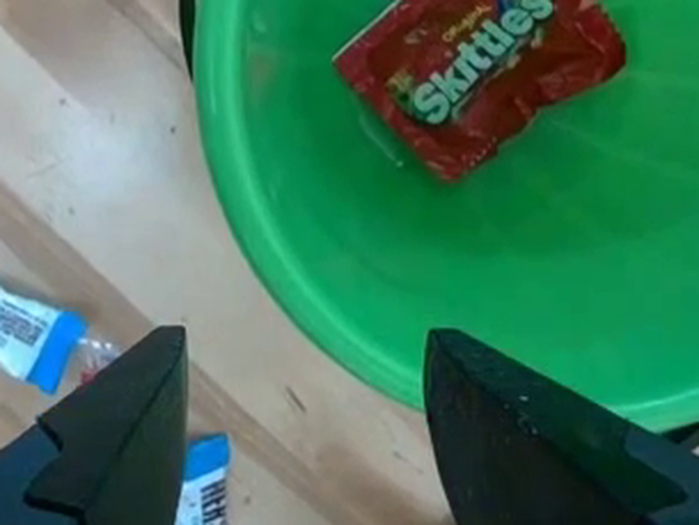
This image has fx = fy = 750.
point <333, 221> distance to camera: 21.9 cm
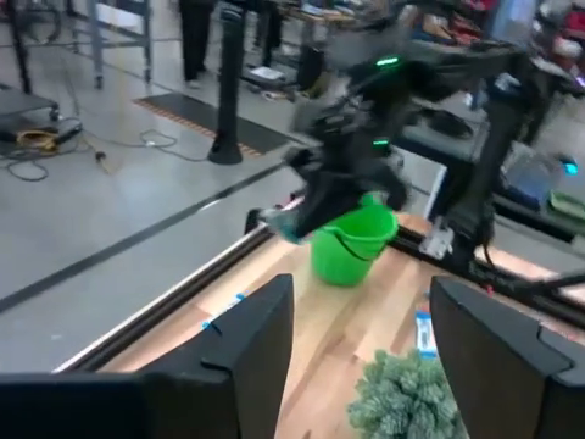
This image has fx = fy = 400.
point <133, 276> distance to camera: 190.4 cm
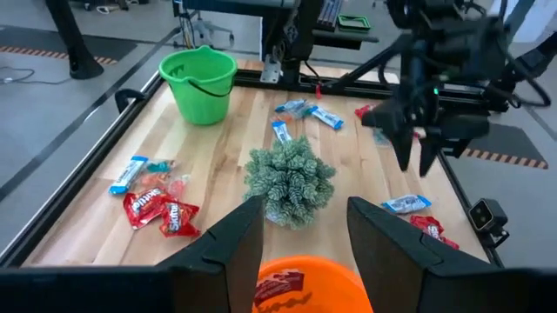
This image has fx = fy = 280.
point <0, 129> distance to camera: 188.6 cm
